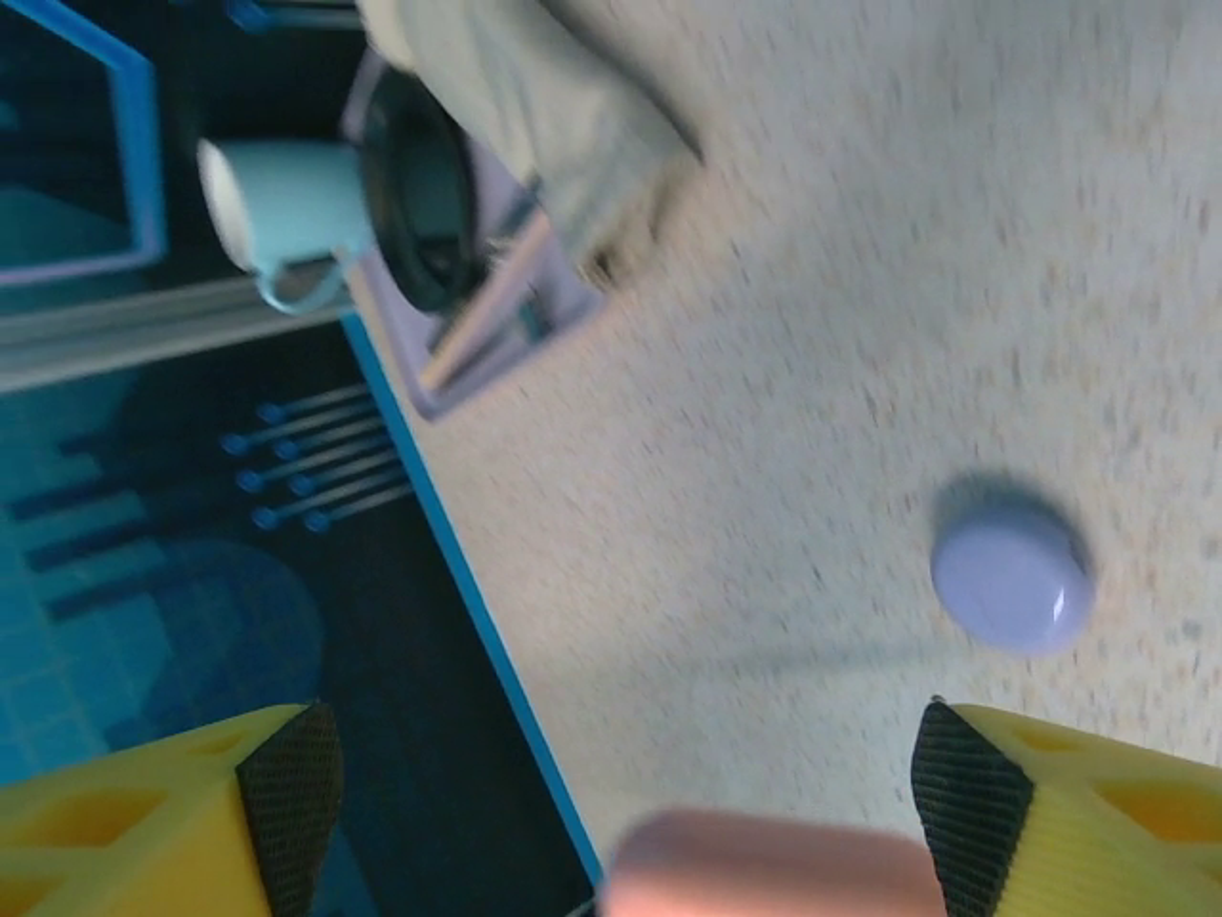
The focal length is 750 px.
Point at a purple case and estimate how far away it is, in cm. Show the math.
Pixel: (1012, 568)
Opposite edges: (948, 609), (1080, 543)
Size in pixels = sqrt((1080 - 948)**2 + (609 - 543)**2) = 148 px
Physical size ~ 4.6 cm
Distance = focal length * physical size / size in pixels = 750 * 4.6 / 148 = 23.3 cm
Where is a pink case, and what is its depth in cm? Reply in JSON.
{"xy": [764, 872], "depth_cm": 11.3}
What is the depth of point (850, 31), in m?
0.24
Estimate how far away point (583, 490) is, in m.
0.46
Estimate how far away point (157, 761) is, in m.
0.07
